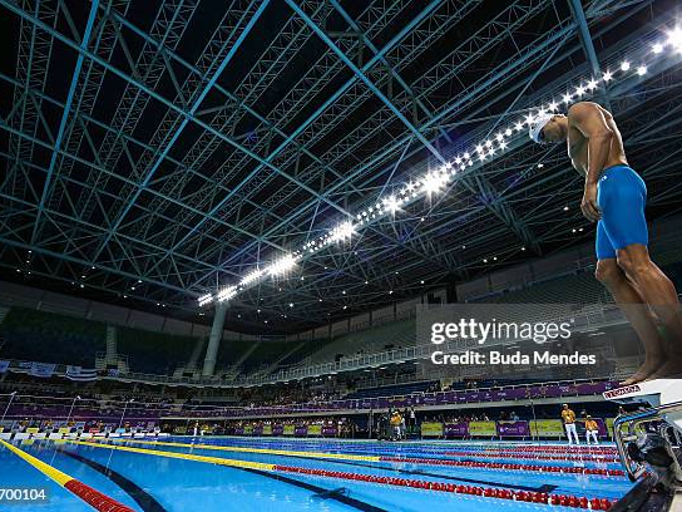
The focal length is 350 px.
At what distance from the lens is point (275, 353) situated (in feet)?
132

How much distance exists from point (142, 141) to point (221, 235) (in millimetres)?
8383

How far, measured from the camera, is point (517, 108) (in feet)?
42.6

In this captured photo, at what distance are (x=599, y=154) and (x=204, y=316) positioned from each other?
42181mm

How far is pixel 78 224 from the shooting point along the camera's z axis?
22.6 m

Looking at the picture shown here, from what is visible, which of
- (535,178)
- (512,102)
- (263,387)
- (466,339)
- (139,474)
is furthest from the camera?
(263,387)

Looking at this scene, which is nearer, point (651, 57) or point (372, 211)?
point (651, 57)

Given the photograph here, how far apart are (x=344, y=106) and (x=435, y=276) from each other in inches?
758

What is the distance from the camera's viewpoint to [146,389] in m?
32.3

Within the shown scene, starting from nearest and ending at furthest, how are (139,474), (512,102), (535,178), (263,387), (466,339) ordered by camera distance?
(139,474) → (512,102) → (535,178) → (466,339) → (263,387)

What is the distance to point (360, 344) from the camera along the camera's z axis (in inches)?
1275

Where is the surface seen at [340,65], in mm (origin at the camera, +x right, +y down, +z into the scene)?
(-15, -6591, 12219)

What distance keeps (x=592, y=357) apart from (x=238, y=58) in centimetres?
2007

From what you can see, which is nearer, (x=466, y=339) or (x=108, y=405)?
(x=466, y=339)

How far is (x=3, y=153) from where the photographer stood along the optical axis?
637 inches

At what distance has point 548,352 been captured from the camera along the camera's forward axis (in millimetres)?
18042

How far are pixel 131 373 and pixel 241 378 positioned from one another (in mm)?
9492

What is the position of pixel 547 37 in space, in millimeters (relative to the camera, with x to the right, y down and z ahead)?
(6407, -6795, 10820)

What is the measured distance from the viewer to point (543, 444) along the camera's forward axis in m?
12.5

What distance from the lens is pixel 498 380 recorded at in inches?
731

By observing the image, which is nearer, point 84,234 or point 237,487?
point 237,487

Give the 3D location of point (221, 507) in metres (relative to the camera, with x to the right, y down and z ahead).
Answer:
(-1.32, 2.77, 3.91)

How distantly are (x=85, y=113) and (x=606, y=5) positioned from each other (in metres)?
18.2
